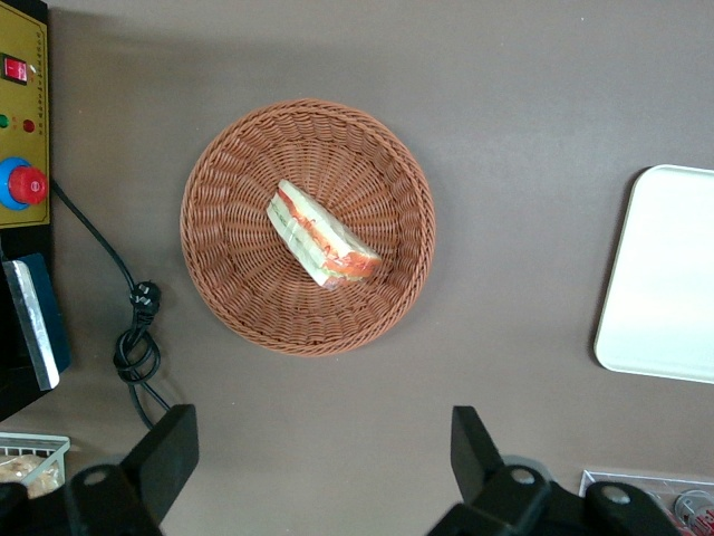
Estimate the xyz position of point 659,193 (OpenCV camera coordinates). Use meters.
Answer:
(0.367, -0.098, 0.526)

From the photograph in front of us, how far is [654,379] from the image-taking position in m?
0.576

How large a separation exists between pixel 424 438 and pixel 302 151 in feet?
1.366

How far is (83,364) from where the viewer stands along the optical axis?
594 millimetres

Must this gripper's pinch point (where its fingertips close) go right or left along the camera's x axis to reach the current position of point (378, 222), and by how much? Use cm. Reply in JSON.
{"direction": "right", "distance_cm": 3.5}

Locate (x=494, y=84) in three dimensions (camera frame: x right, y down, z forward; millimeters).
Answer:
(161, -226, 514)

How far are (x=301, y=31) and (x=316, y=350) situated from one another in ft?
1.241

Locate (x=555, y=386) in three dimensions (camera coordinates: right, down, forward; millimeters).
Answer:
(263, 153, 582)

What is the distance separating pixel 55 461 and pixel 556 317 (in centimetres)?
71.0

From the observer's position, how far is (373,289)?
0.549 m

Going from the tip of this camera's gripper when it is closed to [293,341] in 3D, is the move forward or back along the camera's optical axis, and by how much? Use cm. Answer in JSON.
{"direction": "forward", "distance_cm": 36.5}

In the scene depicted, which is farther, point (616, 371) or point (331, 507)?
point (331, 507)

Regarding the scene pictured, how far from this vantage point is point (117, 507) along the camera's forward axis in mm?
90

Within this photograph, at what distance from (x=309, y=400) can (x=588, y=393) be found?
0.379m

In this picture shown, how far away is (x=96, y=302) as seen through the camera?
57.6cm

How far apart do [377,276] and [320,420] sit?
0.221 meters

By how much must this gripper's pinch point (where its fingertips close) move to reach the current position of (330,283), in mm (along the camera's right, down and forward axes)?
(-17, -43, 268)

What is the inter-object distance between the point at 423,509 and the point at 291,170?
508 millimetres

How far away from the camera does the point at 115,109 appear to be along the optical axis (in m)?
0.530

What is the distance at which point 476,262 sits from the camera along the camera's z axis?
0.554 metres

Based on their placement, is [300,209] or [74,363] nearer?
[300,209]

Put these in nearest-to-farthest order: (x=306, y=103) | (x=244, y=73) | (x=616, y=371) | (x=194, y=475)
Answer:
1. (x=306, y=103)
2. (x=244, y=73)
3. (x=616, y=371)
4. (x=194, y=475)

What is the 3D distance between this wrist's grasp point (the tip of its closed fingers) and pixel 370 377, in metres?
0.434

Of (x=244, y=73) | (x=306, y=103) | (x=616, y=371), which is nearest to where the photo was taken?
(x=306, y=103)

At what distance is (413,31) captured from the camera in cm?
50.5

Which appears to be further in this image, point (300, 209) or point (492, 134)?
point (492, 134)

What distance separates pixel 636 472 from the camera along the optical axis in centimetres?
60.3
